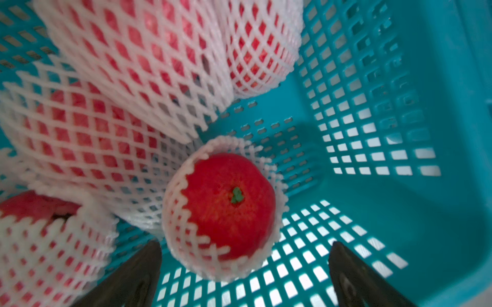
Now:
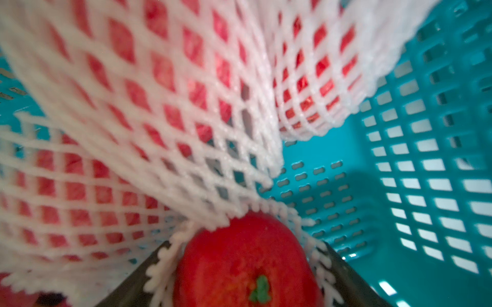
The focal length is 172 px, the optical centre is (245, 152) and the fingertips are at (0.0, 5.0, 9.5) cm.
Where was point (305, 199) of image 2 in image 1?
[266, 148]
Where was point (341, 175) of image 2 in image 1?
[292, 128]
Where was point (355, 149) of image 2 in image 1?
[301, 107]
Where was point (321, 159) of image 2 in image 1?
[276, 116]
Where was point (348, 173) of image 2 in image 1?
[297, 126]
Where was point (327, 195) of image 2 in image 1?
[282, 144]
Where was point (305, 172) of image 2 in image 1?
[265, 127]
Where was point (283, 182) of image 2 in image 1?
[248, 136]
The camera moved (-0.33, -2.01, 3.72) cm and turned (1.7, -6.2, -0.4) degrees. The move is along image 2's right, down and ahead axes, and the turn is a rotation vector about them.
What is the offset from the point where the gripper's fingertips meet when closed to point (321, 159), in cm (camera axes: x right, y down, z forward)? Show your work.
In image 1: (276, 116)
Lens distortion: small, but non-square pixels can throw off triangulation
Depth by eye: about 13.9 cm
Right of the camera = (x - centre x) * depth / focal length = (321 - 245) * 13.9 / 172 = 6.1 cm
Down from the camera = (y - centre y) * depth / focal length = (159 - 152) * 13.9 / 172 = 0.6 cm
From the fingertips = (right, down, depth) - fingertips = (6.1, 0.6, 13.9) - (0.0, 5.0, 9.5) = (6.1, -4.4, 4.4) cm
Between the fingers? no
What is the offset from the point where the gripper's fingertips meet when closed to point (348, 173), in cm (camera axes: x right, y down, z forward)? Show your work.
In image 1: (297, 126)
Lens distortion: small, but non-square pixels can throw off triangulation
Depth by eye: about 13.8 cm
Right of the camera: about 8.3 cm
Down from the camera: about 1.5 cm
From the fingertips = (right, down, depth) - fingertips = (8.3, 1.5, 13.8) - (0.0, 5.0, 9.5) = (8.3, -3.5, 4.3) cm
Between the fingers? no
